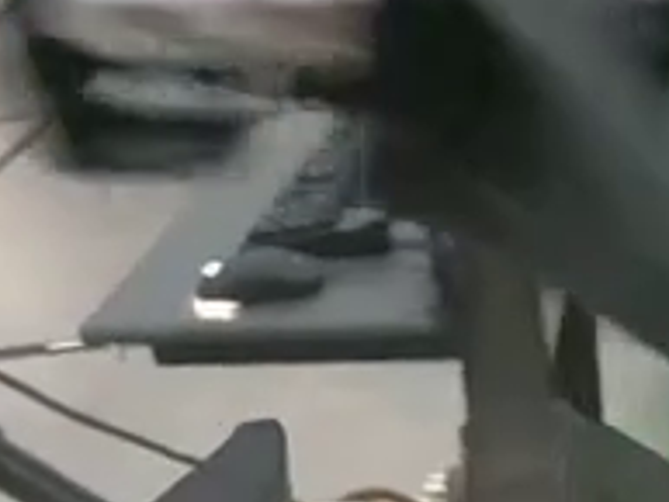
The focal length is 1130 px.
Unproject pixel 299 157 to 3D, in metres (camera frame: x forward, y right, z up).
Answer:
(1.360, -0.043, 0.112)

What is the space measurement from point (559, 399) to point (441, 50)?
0.490m

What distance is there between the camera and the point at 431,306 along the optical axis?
0.998 m

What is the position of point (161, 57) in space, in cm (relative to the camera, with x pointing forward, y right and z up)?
(18.1, -2.8, 3.1)

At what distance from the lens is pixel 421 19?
160 millimetres

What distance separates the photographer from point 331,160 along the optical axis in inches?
51.12

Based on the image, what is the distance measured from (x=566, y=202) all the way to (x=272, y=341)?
2.900ft

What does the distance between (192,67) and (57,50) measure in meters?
0.022

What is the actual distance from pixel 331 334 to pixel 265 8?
0.835 m

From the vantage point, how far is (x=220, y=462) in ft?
0.303

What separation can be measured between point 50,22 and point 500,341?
1.507ft

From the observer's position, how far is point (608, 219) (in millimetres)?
132

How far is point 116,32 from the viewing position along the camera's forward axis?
0.582 ft

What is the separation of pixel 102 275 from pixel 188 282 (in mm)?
2578

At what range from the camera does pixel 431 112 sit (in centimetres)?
16.5

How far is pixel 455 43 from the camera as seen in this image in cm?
15.9

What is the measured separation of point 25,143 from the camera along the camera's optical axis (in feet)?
17.111

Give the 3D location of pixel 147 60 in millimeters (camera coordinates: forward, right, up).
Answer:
(182, -30, 31)
